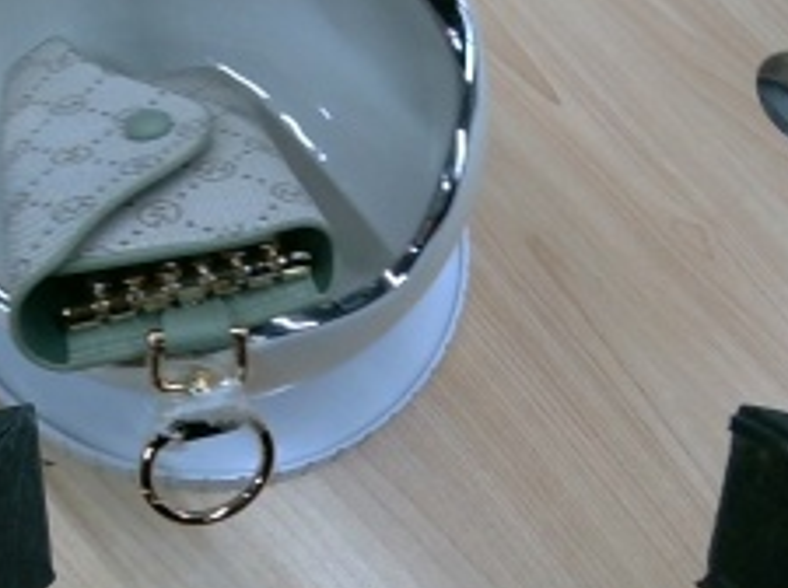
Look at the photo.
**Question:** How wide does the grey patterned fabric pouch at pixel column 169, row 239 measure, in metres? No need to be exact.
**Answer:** 0.06 metres

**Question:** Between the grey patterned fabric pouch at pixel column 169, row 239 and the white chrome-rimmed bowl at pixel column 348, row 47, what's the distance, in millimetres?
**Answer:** 83 millimetres

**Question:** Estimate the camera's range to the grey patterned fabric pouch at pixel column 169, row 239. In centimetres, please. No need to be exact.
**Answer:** 14 centimetres

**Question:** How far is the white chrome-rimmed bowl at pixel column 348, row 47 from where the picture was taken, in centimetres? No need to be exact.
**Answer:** 19 centimetres

